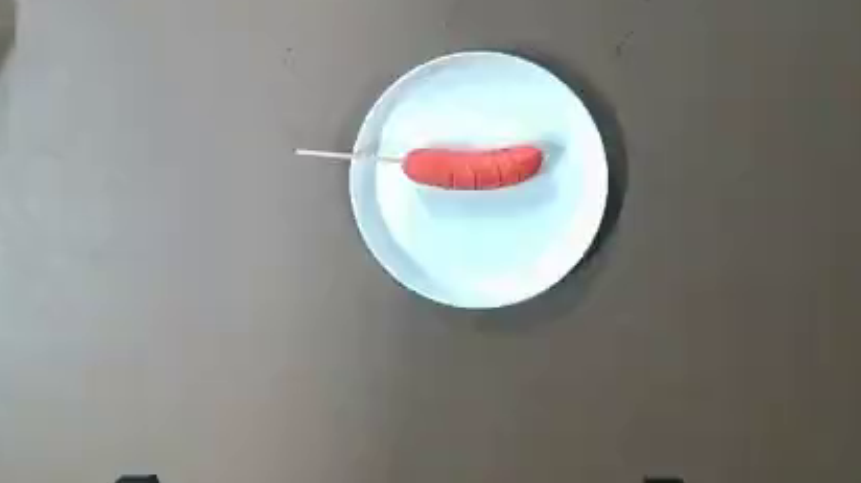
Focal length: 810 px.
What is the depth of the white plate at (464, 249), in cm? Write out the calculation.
Physical size: about 18.3 cm
Edge pixels: (478, 53), (478, 306)
Apparent size = 306 - 53 = 253 px
Depth = focal length * physical size / apparent size = 810 * 18.3 / 253 = 58.6 cm
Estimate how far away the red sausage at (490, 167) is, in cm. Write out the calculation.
Physical size: about 9.5 cm
Edge pixels: (404, 171), (540, 165)
Apparent size = sqrt((540 - 404)^2 + (171 - 165)^2) = 136 px
Depth = focal length * physical size / apparent size = 810 * 9.5 / 136 = 56.6 cm
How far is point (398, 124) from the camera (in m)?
0.589
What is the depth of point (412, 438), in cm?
62.2
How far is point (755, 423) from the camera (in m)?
0.610
